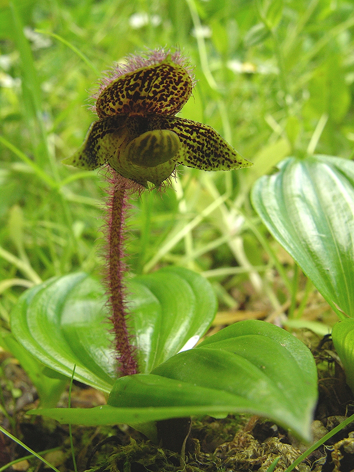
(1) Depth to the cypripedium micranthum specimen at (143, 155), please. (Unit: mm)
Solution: 88 millimeters.
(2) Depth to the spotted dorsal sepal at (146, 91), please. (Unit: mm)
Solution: 91 millimeters.
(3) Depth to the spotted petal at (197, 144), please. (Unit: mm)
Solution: 96 millimeters.
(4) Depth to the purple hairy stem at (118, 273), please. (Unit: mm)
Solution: 98 millimeters.
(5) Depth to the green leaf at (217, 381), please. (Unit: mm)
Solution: 75 millimeters.
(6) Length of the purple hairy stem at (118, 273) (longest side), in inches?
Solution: 1.5 inches.
